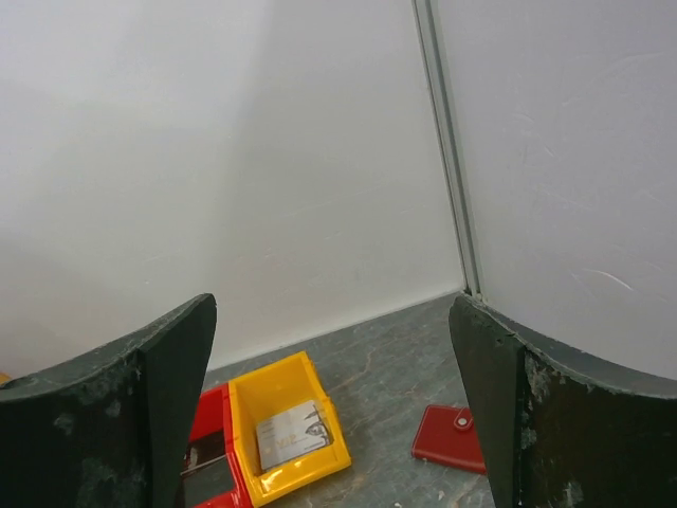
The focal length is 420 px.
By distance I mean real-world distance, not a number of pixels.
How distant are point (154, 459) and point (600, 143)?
1.432 feet

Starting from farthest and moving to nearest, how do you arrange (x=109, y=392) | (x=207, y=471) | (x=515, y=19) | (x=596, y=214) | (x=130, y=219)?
1. (x=130, y=219)
2. (x=207, y=471)
3. (x=515, y=19)
4. (x=596, y=214)
5. (x=109, y=392)

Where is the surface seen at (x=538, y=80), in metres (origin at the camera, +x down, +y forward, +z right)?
(-0.190, 0.447, 0.220)

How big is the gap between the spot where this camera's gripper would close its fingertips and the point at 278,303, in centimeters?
65.9

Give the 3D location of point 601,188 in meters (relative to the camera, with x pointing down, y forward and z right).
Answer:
(-0.065, 0.403, 0.260)

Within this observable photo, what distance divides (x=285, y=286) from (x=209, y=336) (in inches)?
25.39

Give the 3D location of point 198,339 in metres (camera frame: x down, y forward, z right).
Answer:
(0.027, 0.131, -0.044)

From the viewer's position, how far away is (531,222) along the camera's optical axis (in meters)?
0.55

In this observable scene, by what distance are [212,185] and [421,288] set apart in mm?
440

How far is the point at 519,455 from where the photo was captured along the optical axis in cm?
9.5

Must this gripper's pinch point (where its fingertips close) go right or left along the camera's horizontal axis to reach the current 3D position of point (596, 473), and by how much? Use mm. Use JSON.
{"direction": "right", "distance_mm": 45}

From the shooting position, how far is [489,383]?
112mm

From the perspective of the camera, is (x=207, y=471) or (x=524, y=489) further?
(x=207, y=471)

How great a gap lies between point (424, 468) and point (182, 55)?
26.37 inches

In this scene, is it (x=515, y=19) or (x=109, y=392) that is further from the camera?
(x=515, y=19)

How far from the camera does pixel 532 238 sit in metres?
0.56

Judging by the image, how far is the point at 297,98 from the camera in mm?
679

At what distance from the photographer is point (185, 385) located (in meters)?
0.12

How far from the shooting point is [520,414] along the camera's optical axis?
0.308 ft

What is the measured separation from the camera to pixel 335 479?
49.1 centimetres

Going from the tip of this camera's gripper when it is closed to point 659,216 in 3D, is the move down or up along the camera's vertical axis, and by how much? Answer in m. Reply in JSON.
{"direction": "up", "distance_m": 0.050}

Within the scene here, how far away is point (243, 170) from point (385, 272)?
0.32 meters

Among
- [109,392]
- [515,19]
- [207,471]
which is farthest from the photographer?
[207,471]

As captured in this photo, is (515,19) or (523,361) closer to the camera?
(523,361)

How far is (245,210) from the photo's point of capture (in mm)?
729

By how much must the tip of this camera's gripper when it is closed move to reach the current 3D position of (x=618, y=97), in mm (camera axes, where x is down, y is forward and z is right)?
(-152, 201, 243)

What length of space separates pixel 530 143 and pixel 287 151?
15.05 inches
